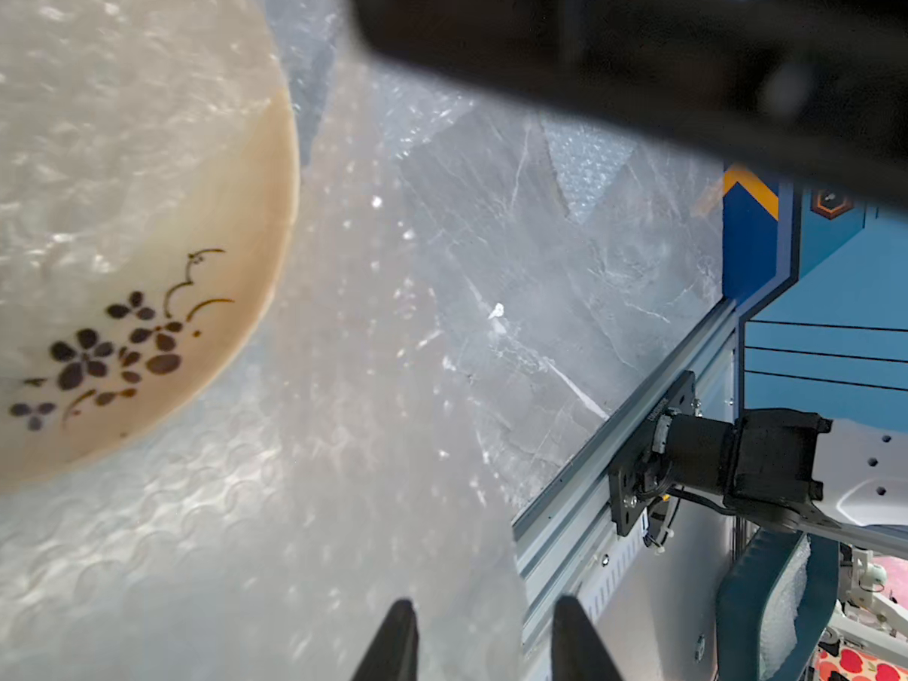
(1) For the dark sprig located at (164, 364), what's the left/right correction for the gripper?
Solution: left by 0.093 meters
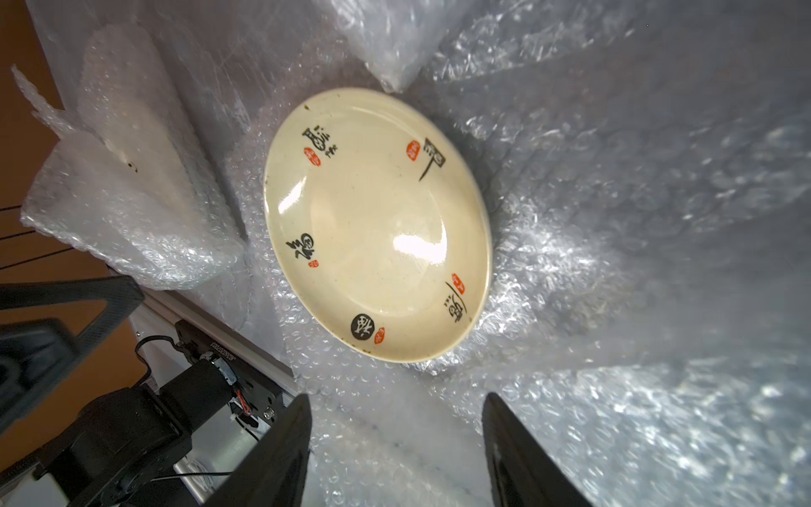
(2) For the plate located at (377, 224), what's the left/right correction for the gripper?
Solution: left by 0.014 meters
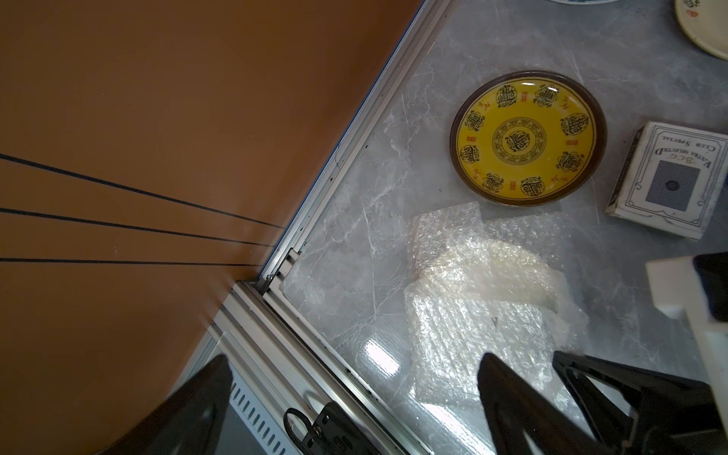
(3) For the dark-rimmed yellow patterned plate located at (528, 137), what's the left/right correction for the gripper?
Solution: right by 0.197 meters
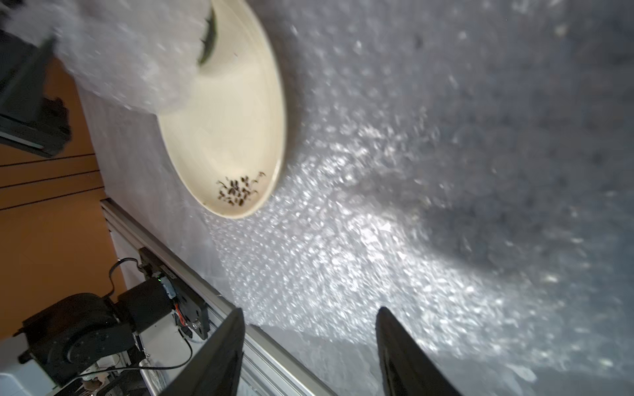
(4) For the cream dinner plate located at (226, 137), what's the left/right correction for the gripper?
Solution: left by 0.072 meters
